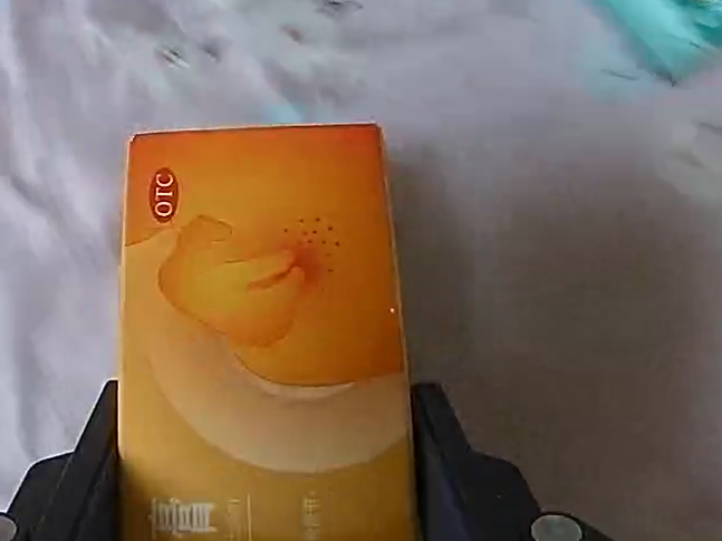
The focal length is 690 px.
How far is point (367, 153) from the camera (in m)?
0.112
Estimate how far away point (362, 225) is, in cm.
10.7
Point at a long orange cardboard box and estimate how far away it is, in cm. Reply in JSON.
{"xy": [269, 374], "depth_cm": 9.9}
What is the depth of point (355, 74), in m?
0.168
